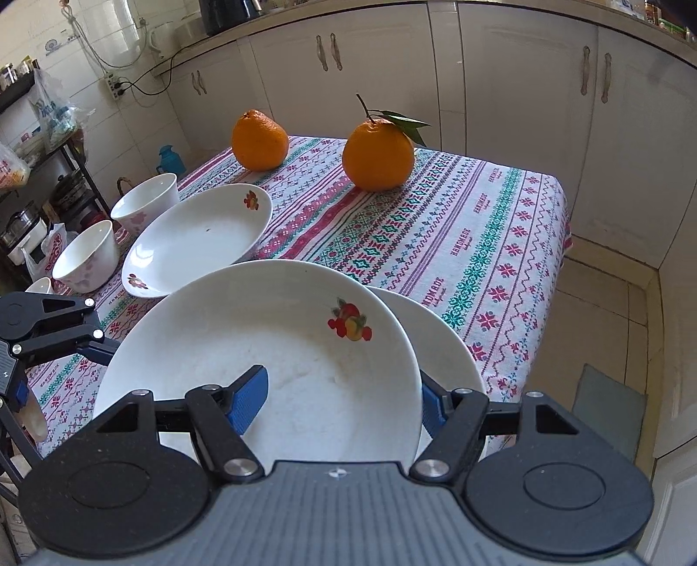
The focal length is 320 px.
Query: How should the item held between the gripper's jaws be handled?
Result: Grip the plate gently but firmly and keep it from knocking against anything, since it could chip or break.
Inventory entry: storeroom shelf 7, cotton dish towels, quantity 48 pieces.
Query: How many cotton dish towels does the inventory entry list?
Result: The entry lists 48 pieces.
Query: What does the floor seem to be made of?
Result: Ceramic or stone tiles
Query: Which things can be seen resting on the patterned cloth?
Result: There are two oranges, some white plates and several white bowls on the cloth.
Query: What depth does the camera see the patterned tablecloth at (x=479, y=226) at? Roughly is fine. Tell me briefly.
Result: Around 29 cm.
